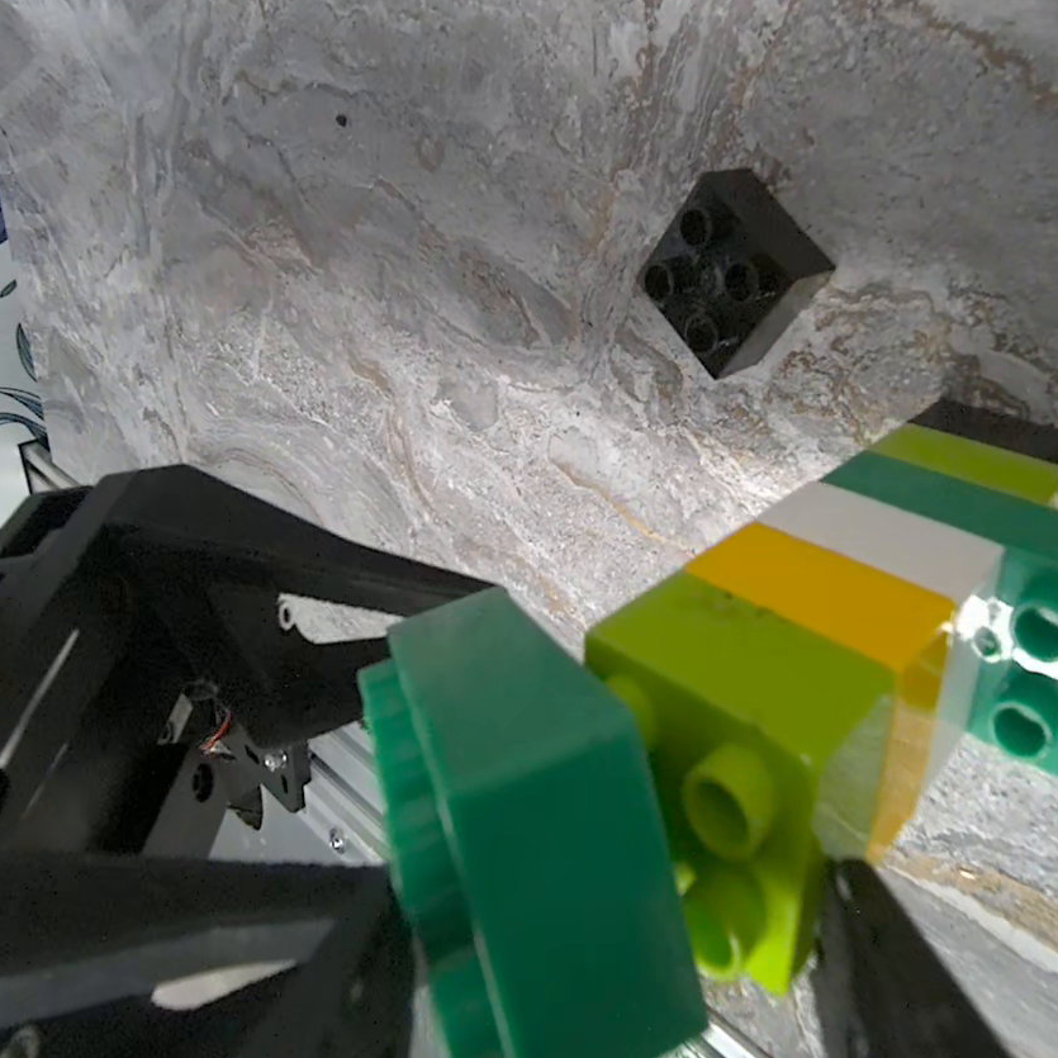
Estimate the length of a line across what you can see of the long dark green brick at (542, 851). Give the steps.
Actual size ≈ 2.7 cm
Edges: (397, 888), (665, 821)
Apparent size = sqrt((665 - 397)^2 + (888 - 821)^2) = 276 px
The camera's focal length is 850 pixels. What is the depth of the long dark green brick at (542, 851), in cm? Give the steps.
Distance from the camera = focal length * actual size / apparent size = 850 * 2.7 / 276 = 8.3 cm
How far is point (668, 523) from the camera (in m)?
0.24
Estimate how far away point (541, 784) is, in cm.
8.0
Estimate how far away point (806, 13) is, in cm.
18.6
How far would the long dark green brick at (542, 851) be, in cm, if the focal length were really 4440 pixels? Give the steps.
Distance from the camera = focal length * actual size / apparent size = 4440 * 2.7 / 276 = 43.4 cm
